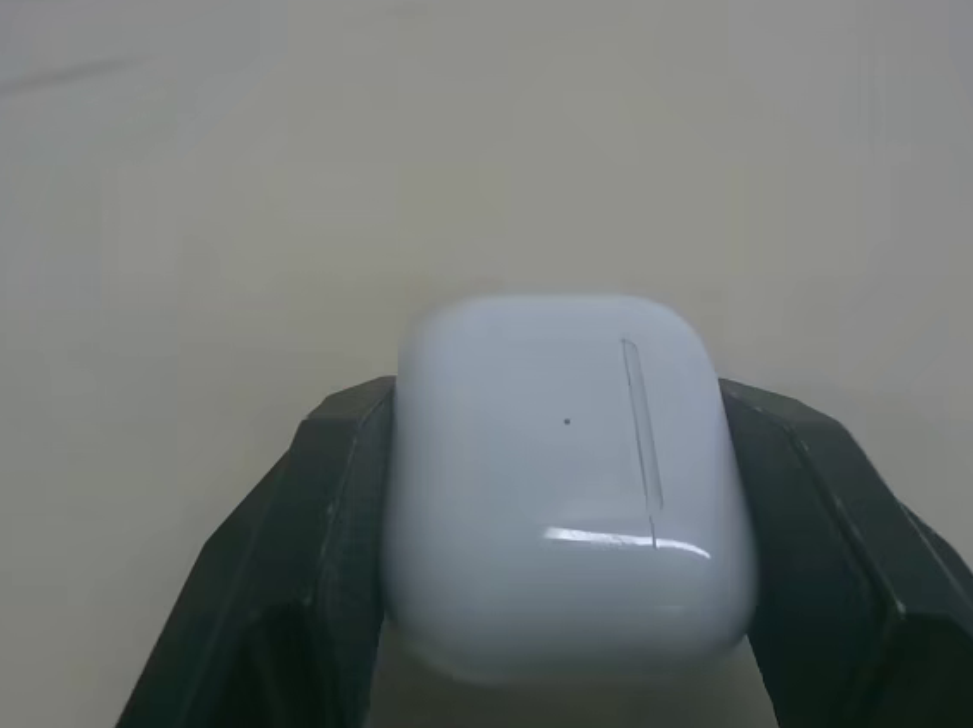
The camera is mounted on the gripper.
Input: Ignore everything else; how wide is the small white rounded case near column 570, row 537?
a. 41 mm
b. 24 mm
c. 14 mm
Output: a
